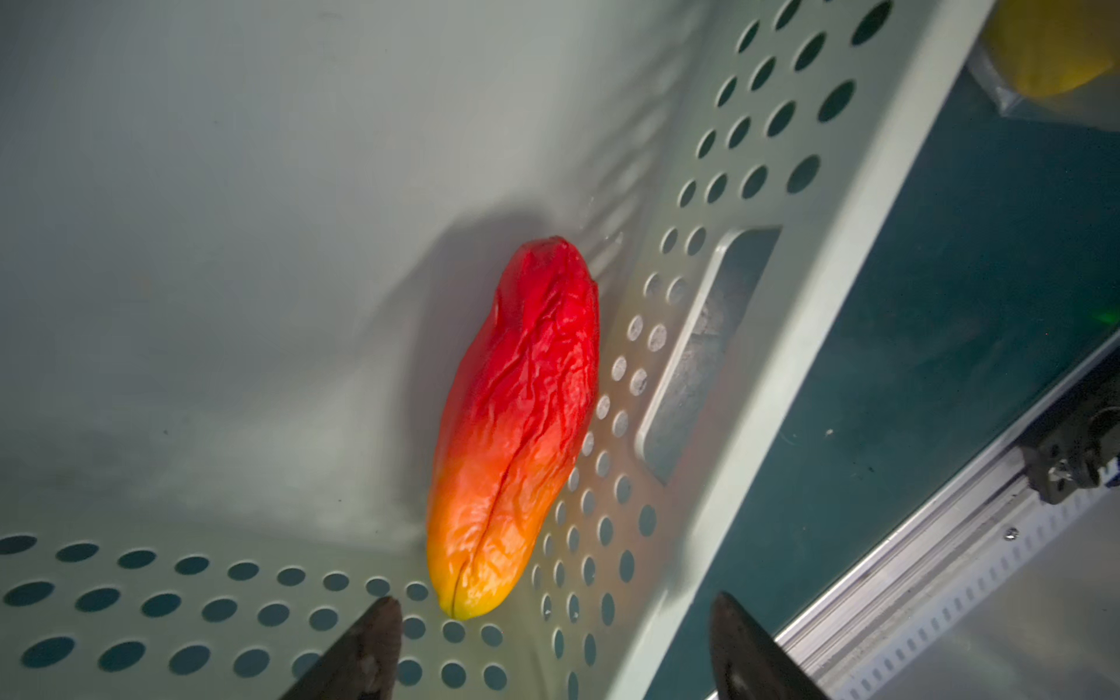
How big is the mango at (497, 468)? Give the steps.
True size ≈ 12.2 cm
Endpoints: (447, 613), (575, 247)
Size in the image = √((575 − 447)² + (613 − 247)²) = 388 px
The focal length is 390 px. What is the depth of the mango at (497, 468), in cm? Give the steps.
Depth = focal length × true size / size in the image = 390 × 12.2 / 388 = 12.3 cm
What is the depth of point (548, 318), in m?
0.120
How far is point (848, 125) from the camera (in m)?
0.084
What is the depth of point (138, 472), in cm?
13.5
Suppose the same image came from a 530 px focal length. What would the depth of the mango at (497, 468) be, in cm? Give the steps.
Depth = focal length × true size / size in the image = 530 × 12.2 / 388 = 16.7 cm
